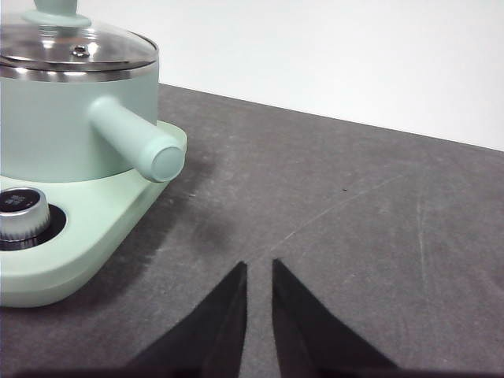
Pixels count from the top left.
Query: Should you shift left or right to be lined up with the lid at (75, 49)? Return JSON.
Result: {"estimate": "left"}
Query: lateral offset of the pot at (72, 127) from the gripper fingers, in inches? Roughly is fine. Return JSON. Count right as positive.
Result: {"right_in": -5}
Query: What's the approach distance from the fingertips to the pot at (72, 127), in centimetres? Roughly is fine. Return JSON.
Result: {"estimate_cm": 15}
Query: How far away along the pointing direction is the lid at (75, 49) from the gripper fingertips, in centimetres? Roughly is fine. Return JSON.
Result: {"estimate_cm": 17}
